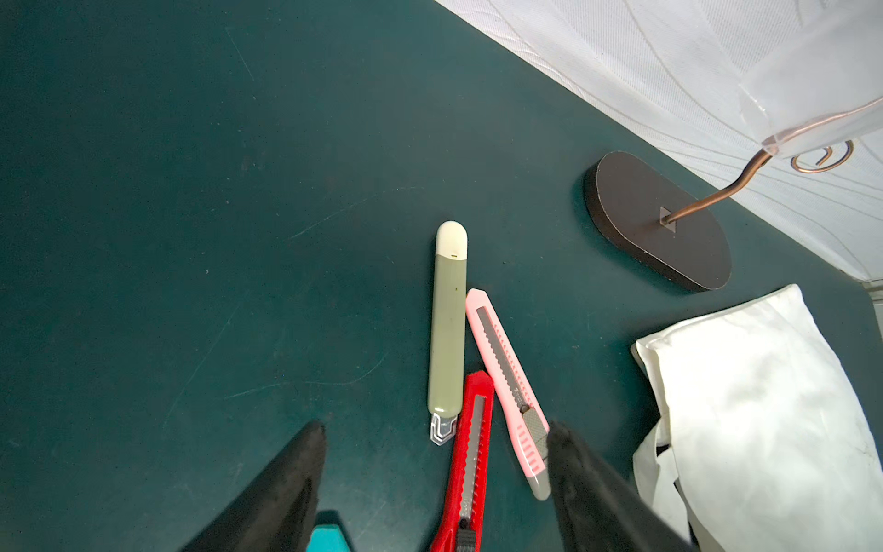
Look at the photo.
Looking down from my wrist, is the pink knife at <507, 382> off to my left?
no
how much further does the gripper need to advance to be level with the sage-green knife at <447, 330>
Answer in mm. Leave out the unit.
134
Lateral shift needed to align the end effector with the sage-green knife at <447, 330> (mm)? Leave out the unit. Use signs: + is right.
8
Estimate the distance from the camera to the pink knife at <507, 382>. Answer in mm. Leave out the unit.
251
